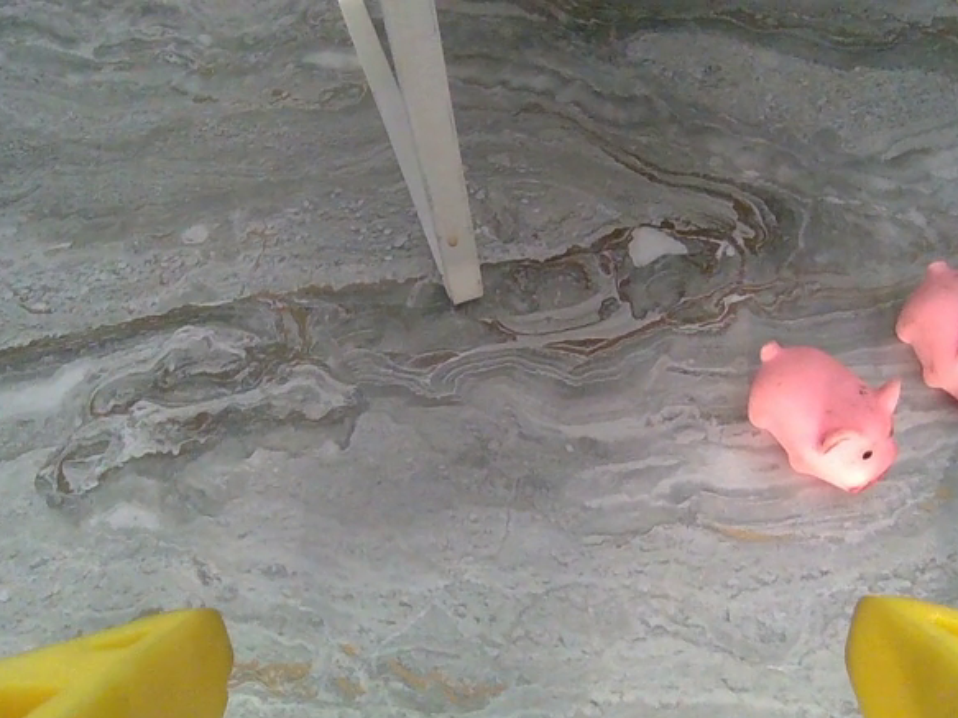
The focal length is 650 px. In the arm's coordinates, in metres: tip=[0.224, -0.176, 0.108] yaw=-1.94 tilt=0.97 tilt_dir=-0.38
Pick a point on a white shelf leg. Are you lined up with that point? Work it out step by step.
White shelf leg: pixel (414, 107)
Spot straight below the gripper: (532, 697)
Offset right in the picture ≈ -0.029 m
Offset up in the picture ≈ 0.126 m
Picture right, in the arm's axes = (cos(yaw), sin(yaw)) = (cos(-1.94), sin(-1.94)) = (-0.361, -0.933)
Picture up, in the arm's axes = (-sin(yaw), cos(yaw)) = (0.933, -0.361)
Move = offset right × picture right + offset up × picture up = -0.029 × (-0.361, -0.933) + 0.126 × (0.933, -0.361) = (0.128, -0.018) m
Target = tip + move = (0.224, -0.176) + (0.128, -0.018) = (0.352, -0.194) m
Distance to move = √(0.128² + (-0.018)²) = 0.129 m
Lined up (within 0.02 m)? 0.129 ≥ 0.02, so no
